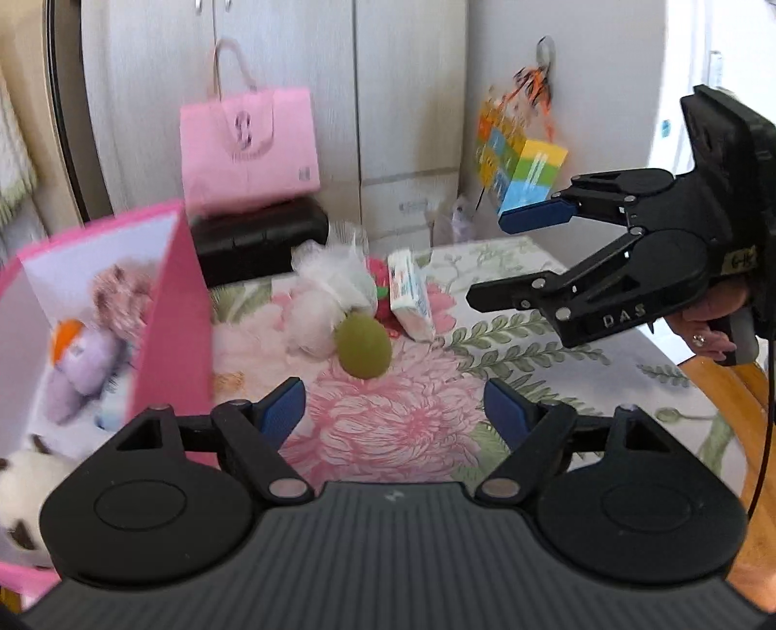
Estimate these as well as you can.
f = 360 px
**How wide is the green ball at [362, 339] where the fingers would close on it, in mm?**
39 millimetres wide.

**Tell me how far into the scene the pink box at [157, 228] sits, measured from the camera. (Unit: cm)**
26.3 centimetres, roughly.

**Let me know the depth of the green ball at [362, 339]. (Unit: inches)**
Depth: 9.9 inches.

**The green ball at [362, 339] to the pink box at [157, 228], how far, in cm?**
Estimated: 20.4 centimetres.

